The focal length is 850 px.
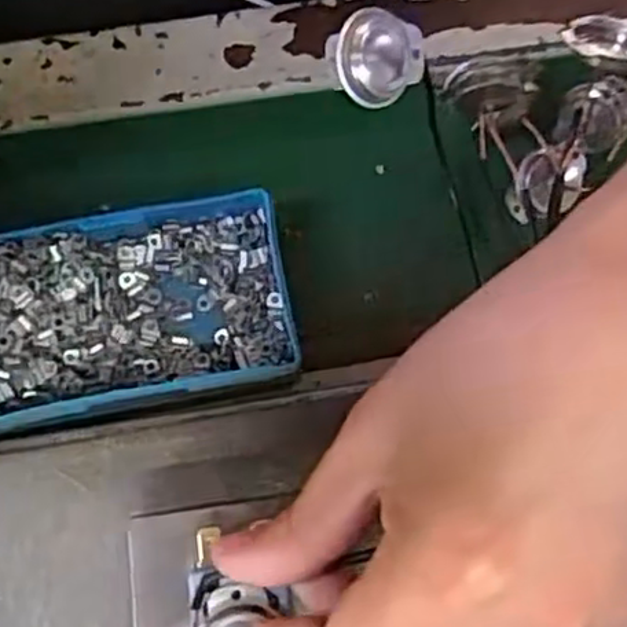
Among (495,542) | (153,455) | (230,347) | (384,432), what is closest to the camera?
(495,542)

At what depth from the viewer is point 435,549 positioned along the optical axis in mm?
170

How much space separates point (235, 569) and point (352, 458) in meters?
0.048

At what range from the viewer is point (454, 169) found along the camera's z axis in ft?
1.075

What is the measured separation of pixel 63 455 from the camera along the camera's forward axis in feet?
0.927

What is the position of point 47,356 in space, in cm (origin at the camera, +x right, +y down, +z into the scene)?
(-9.5, 1.5, 30.4)

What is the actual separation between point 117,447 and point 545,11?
0.787 feet

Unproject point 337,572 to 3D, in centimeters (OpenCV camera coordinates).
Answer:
(0.6, 6.8, 22.3)

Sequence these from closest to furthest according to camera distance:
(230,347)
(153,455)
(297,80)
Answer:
(153,455) < (230,347) < (297,80)

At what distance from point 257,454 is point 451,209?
12.0 centimetres

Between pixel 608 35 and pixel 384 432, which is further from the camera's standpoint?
pixel 608 35

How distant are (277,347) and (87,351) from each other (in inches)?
2.72

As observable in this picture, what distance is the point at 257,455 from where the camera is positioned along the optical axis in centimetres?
28.4

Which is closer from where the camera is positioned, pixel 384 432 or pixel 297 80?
pixel 384 432

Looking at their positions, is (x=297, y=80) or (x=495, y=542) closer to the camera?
(x=495, y=542)

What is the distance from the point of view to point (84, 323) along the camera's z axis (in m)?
0.314

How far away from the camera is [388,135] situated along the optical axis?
34.1 centimetres

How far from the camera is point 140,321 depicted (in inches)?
12.45

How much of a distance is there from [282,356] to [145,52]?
13.9 centimetres

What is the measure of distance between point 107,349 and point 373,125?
13.8cm

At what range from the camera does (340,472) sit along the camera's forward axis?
208mm

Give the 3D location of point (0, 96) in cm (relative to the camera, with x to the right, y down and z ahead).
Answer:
(-12.5, -8.6, 34.1)

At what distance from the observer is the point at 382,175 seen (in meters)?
0.341
